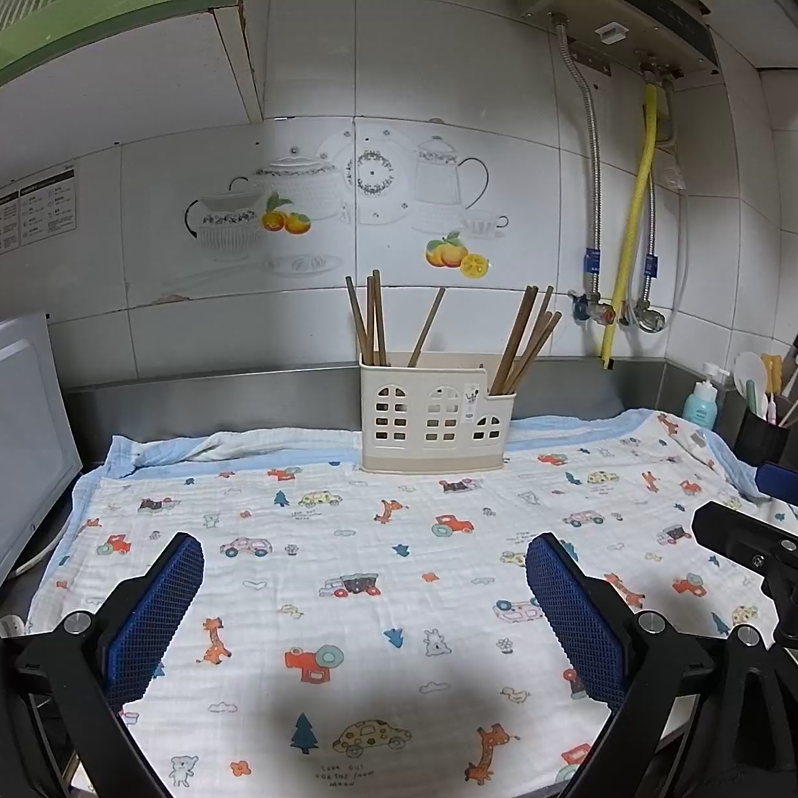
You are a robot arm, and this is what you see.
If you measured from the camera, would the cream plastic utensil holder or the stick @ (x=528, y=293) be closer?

the stick

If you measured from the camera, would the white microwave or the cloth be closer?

the cloth

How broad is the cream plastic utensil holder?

19.0 centimetres

